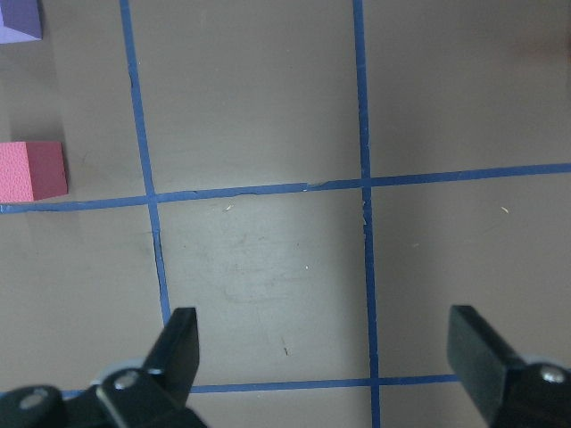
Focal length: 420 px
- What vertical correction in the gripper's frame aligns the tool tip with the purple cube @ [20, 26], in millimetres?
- Up: 168 millimetres.
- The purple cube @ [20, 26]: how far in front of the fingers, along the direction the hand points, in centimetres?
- 28.7 centimetres.
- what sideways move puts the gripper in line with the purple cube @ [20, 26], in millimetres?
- Left: 289 millimetres.
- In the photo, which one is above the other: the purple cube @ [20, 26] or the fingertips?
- The purple cube @ [20, 26].
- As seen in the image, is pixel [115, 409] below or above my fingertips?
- Below.
